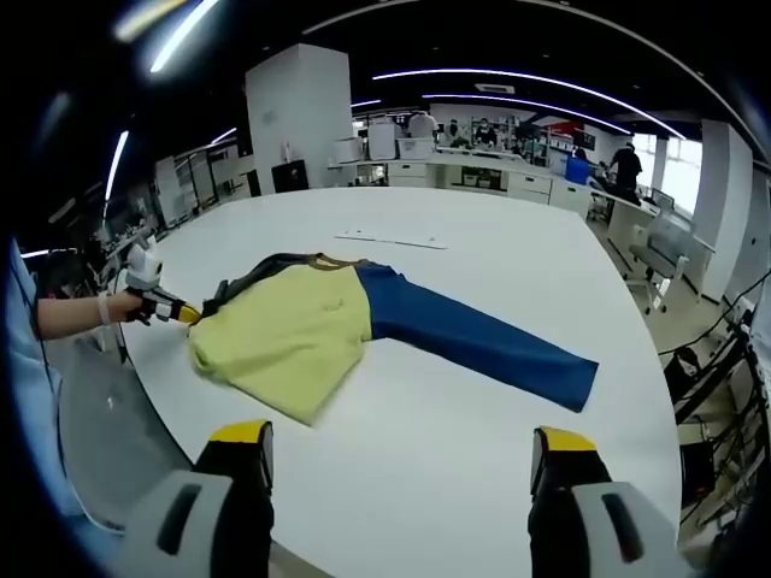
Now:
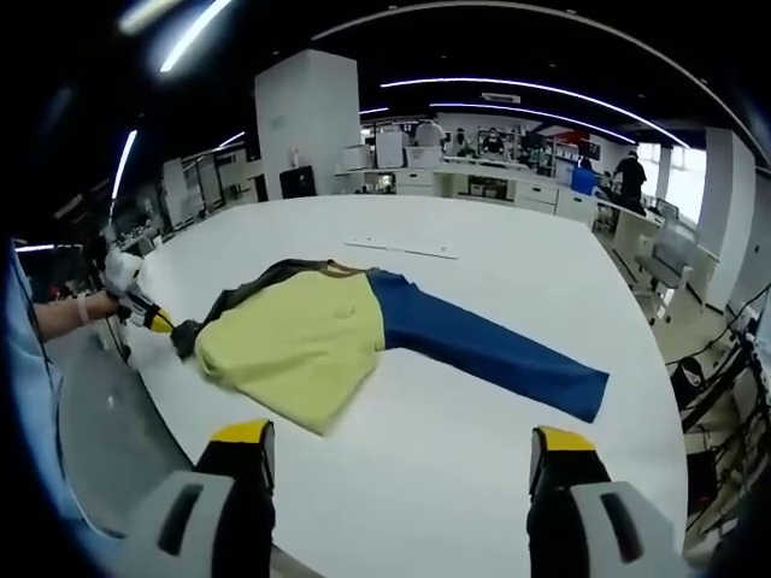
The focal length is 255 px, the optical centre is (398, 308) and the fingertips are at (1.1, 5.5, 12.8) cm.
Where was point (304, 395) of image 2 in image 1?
[294, 387]
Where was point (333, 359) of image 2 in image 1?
[321, 351]
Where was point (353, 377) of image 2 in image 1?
[341, 368]
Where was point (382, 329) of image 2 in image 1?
[369, 320]
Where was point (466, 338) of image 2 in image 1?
[453, 328]
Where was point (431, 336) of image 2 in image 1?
[418, 326]
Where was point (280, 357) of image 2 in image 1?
[270, 350]
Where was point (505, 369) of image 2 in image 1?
[491, 358]
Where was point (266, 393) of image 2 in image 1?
[257, 386]
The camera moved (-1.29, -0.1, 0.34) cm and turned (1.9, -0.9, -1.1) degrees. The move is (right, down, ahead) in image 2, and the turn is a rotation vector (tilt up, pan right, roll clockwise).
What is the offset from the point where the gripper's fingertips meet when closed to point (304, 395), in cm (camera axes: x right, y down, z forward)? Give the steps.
Match in image 1: (294, 387)
Lens distortion: small
Corrected for the turn = (294, 387) rotated by (-1.9, 0.9, 1.1) degrees = (296, 394)
Parallax in x = 296 − 304 = -8 px, too small to triangulate
Estimated depth ≈ 26.9 cm
Right of the camera ≈ -10.9 cm
Down from the camera ≈ 10.1 cm
Offset = (right, down, depth) − fingertips = (-10.9, 10.1, 26.9) − (1.1, 5.5, 12.8) = (-12.0, 4.6, 14.1) cm
Would the fingertips close on that exact spot? no
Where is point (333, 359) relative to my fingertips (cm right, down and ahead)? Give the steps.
Match in image 1: (321, 351)
Lens distortion: small
Corrected for the turn = (321, 351) rotated by (-1.9, 0.9, 1.1) degrees = (324, 358)
Parallax in x = 324 − 333 = -9 px, too small to triangulate
Estimated depth ≈ 31.4 cm
Right of the camera ≈ -8.4 cm
Down from the camera ≈ 6.5 cm
Offset = (right, down, depth) − fingertips = (-8.4, 6.5, 31.4) − (1.1, 5.5, 12.8) = (-9.5, 1.0, 18.6) cm
Would the fingertips close on that exact spot? no
